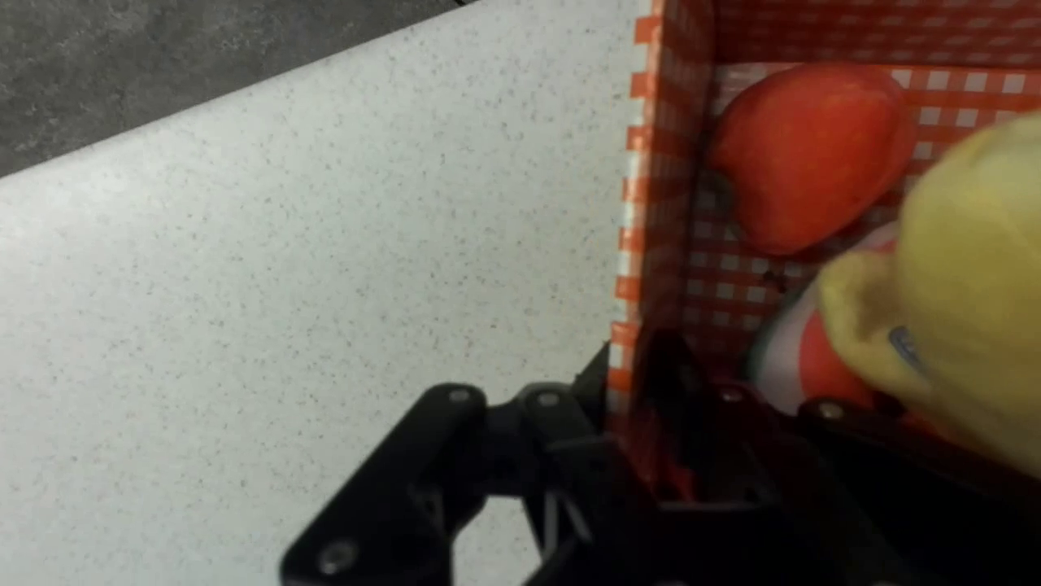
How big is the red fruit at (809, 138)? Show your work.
Actual span ≈ 4.8 cm
Edge pixels: (779, 73), (850, 222)
Span in pixels = √((850 − 779)² + (222 − 73)²) = 165 px
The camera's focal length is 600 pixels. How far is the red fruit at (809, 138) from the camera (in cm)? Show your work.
Depth = focal length × actual span / span in pixels = 600 × 4.8 / 165 = 17.5 cm
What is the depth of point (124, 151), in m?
0.268
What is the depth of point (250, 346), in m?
0.276
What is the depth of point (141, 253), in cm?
27.8
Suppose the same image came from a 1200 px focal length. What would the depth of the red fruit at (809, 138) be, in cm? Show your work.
Depth = focal length × actual span / span in pixels = 1200 × 4.8 / 165 = 34.9 cm
